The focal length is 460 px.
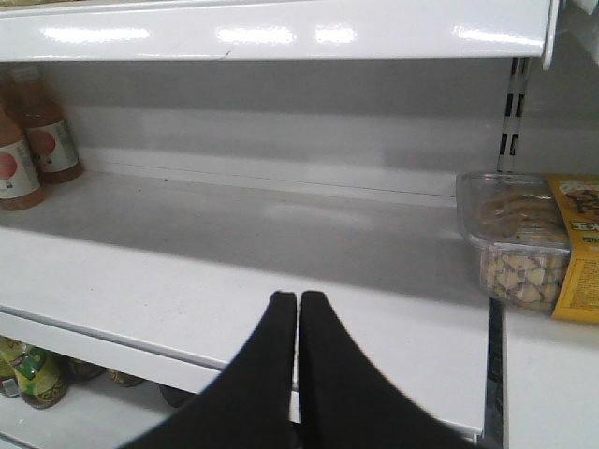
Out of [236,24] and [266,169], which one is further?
[266,169]

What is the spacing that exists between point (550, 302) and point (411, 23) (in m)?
0.319

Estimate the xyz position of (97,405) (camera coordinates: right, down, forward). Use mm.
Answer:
(-324, 314, 750)

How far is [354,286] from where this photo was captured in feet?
1.658

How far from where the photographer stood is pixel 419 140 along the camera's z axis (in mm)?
608

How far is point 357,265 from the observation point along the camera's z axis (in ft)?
1.776

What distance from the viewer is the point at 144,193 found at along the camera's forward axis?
30.63 inches

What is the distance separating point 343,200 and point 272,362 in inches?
23.92

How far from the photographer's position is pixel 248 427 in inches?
2.45

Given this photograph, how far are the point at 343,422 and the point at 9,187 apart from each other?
823 millimetres

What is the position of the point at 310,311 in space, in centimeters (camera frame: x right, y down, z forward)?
(0.2, 2.2, 10.3)

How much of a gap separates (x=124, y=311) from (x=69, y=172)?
45.5 centimetres

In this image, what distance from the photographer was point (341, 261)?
21.66 inches

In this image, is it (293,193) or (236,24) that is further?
(293,193)

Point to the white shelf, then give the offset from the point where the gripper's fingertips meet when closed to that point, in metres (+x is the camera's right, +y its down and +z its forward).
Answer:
[187,272], offset (-0.135, 0.045, 0.439)

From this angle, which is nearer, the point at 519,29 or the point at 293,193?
the point at 519,29

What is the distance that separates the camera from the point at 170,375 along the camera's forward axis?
17.43 inches

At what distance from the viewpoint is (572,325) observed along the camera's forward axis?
42.3cm
